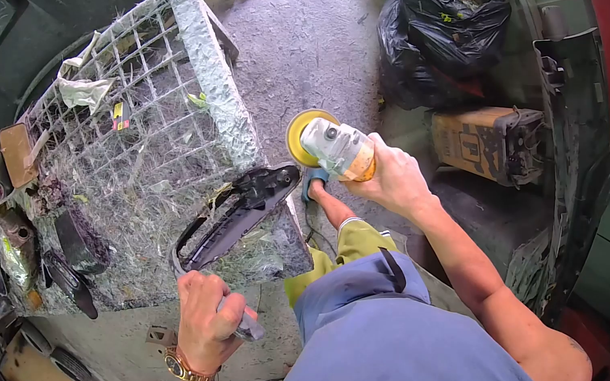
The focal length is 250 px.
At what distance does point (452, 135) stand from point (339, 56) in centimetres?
72.1

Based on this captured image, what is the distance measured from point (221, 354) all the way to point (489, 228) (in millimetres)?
1113

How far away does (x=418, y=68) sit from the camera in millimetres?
886

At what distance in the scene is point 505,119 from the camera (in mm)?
741

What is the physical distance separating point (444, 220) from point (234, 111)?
34.9cm

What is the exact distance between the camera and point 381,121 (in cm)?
127.5

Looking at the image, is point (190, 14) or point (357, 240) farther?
point (357, 240)

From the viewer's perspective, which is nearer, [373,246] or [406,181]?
[406,181]

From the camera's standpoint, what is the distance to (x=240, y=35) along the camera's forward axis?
102.2cm

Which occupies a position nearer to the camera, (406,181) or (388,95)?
(406,181)

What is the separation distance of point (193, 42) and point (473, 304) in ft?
2.022

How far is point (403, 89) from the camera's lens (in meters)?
1.129

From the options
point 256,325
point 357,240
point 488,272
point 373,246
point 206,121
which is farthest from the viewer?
point 357,240

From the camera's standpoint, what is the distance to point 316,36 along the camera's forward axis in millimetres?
1084

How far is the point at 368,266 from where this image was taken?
56.3cm

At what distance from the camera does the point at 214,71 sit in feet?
1.101

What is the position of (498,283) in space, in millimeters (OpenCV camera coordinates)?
(292, 147, 272)

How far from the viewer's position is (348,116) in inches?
49.09

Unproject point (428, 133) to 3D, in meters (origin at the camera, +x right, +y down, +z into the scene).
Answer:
(0.744, -0.333, 1.332)

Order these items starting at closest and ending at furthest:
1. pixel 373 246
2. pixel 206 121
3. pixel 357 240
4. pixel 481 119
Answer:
pixel 206 121 < pixel 373 246 < pixel 357 240 < pixel 481 119

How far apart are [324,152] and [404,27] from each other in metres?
0.928

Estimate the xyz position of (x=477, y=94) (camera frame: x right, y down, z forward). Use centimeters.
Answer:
(89.2, -47.6, 97.1)

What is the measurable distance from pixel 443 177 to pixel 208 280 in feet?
4.878
